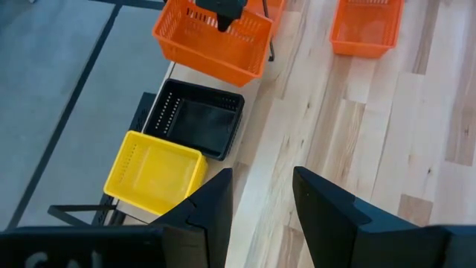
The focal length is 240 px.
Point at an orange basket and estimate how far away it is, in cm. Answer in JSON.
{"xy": [227, 54], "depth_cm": 42.1}
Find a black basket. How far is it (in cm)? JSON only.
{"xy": [195, 117], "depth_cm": 48.7}
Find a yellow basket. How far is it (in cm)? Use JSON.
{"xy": [159, 167], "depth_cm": 45.3}
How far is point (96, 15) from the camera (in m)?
1.953
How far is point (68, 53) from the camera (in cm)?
190.4
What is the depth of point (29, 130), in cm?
177.8
